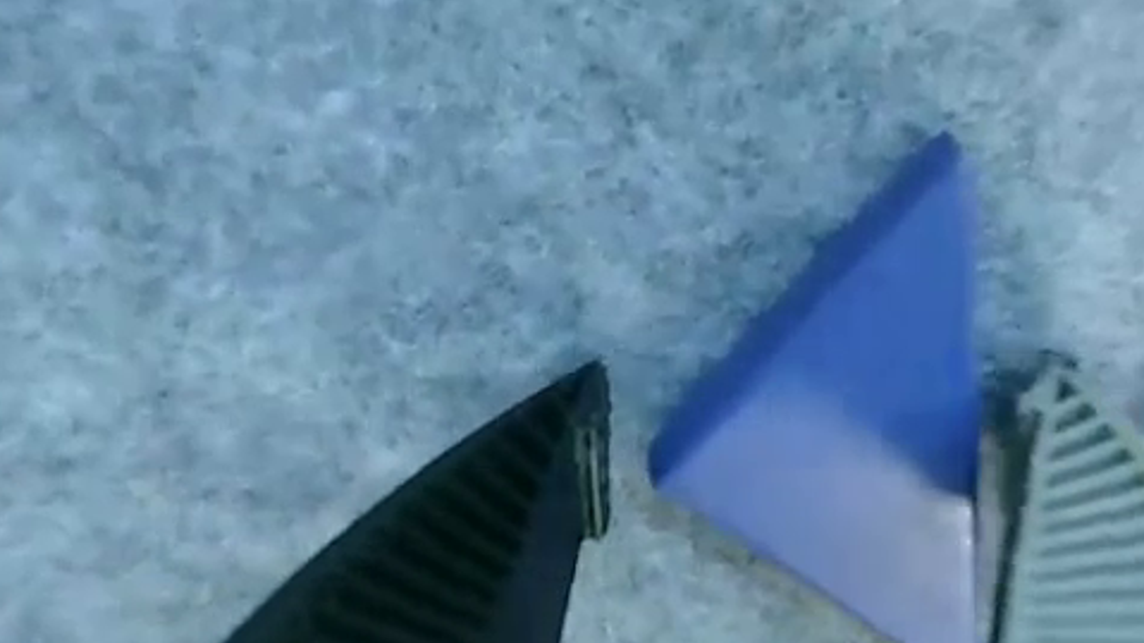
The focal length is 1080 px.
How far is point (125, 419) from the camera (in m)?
0.120
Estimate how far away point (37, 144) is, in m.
0.108
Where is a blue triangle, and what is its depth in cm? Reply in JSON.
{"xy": [844, 359], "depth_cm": 11.0}
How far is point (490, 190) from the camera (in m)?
0.109
